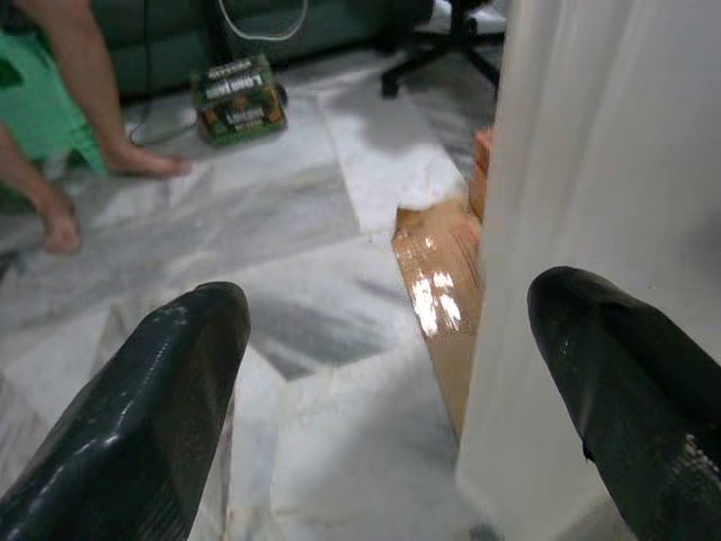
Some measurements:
> Is the camera more than 2000 mm away from the spot at pixel 401,281?
no
> marble floor visible?
yes
> Along the viewing direction, how far away is the spot at pixel 165,268 in mm? A rough figure will do.
The spot at pixel 165,268 sits about 1054 mm away.
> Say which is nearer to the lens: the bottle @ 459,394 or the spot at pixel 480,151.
I can't see the bottle here.
